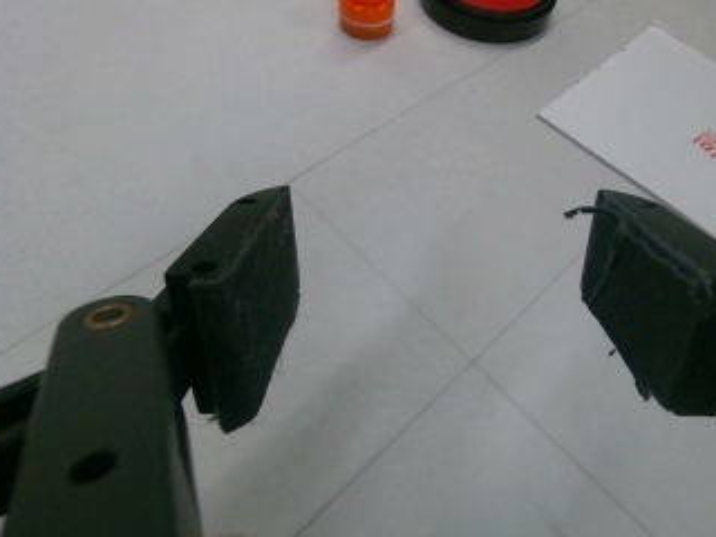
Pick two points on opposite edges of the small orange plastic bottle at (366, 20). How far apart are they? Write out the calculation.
Physical size ≈ 2.3 cm
Edge pixels: (341, 20), (392, 20)
Apparent size = 392 - 341 = 51 px
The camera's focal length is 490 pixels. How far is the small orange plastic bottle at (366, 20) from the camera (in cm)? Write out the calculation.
Depth = focal length * physical size / apparent size = 490 * 2.3 / 51 = 22.1 cm
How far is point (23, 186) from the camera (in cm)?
15.7
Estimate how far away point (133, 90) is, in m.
0.186
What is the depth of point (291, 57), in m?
0.207
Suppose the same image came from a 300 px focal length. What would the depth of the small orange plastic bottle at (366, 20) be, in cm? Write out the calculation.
Depth = focal length * physical size / apparent size = 300 * 2.3 / 51 = 13.5 cm
